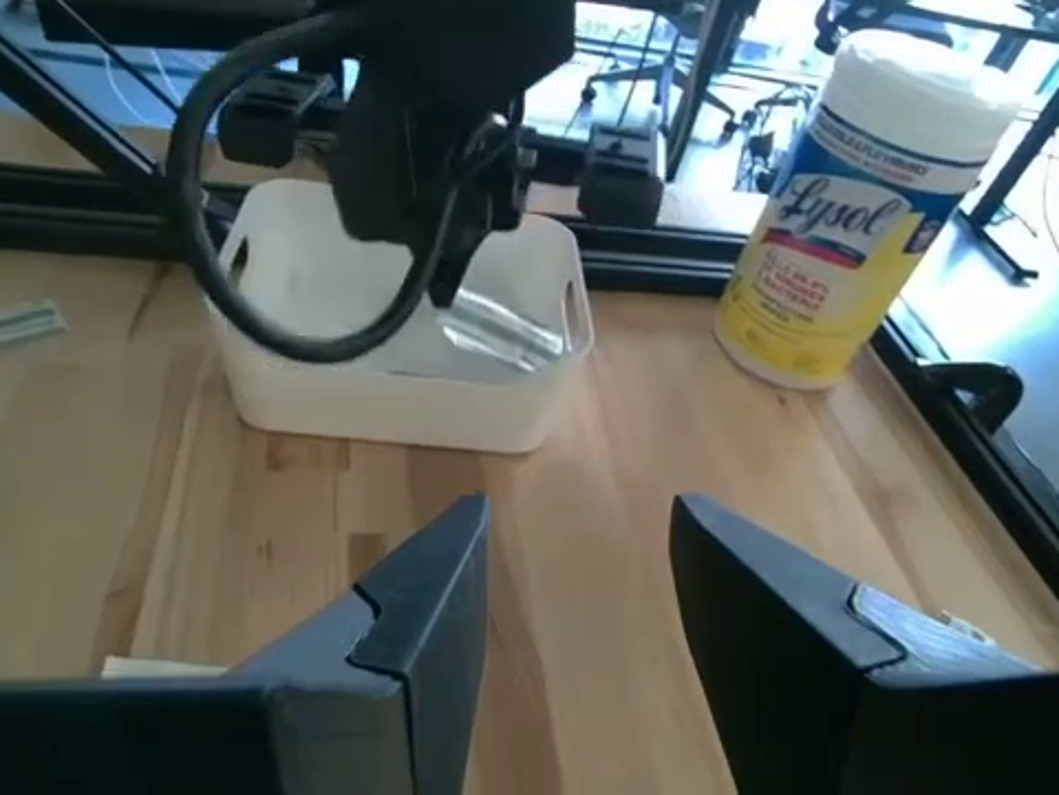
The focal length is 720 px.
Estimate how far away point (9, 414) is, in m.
0.37
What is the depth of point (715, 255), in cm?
61.3
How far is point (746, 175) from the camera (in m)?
2.60
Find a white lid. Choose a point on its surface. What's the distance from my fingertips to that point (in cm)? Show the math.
Where the fingertips would meet: at (594, 522), depth ≈ 10.9 cm
White lid: at (934, 100), depth ≈ 37.9 cm
Forward = object depth − fingertip depth = 37.9 − 10.9 = 27.0 cm
Right of the fingertips ≈ 20.9 cm
Down from the fingertips ≈ -17.9 cm
Distance = √(forward² + right² + down²) = √(27.0² + 20.9² + (-17.9)²) = 38.6 cm
